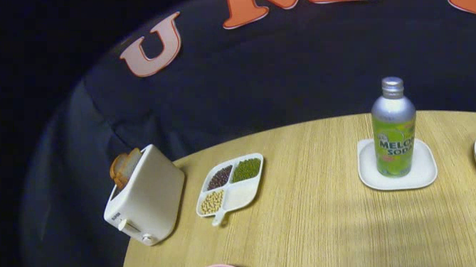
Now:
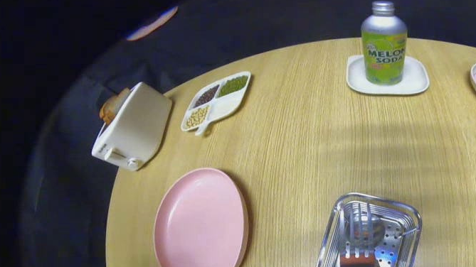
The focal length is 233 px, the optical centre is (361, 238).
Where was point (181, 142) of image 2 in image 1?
[197, 226]
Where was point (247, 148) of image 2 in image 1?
[267, 247]
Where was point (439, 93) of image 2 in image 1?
[446, 179]
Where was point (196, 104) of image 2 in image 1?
[210, 185]
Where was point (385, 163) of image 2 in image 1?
[403, 265]
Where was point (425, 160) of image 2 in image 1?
[440, 257]
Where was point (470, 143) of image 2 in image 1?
out of view
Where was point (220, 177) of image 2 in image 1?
out of view
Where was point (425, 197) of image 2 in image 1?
out of view
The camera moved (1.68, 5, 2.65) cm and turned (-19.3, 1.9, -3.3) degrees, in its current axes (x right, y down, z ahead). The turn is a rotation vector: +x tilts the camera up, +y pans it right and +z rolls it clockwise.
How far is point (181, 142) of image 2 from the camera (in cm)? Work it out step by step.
Match in image 1: (197, 226)
Lens distortion: too large to triangulate
Depth by eye ≈ 32.7 cm
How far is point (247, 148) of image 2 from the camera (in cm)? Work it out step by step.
Match in image 1: (267, 247)
Lens distortion: too large to triangulate
Depth by eye ≈ 31.0 cm
